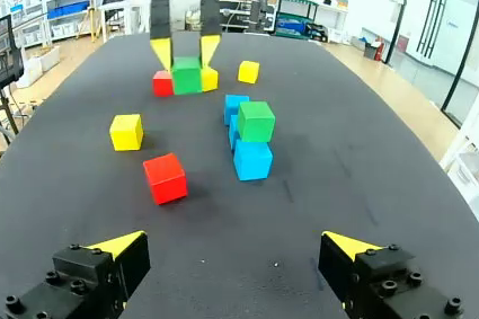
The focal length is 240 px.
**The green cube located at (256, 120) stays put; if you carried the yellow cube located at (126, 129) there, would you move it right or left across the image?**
right

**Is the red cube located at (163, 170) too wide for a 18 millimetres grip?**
yes

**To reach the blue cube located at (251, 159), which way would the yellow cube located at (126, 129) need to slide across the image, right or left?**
right

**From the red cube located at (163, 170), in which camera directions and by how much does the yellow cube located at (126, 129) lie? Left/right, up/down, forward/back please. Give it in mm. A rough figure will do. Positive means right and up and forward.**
(-56, +41, +37)

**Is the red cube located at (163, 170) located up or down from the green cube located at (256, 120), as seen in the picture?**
down

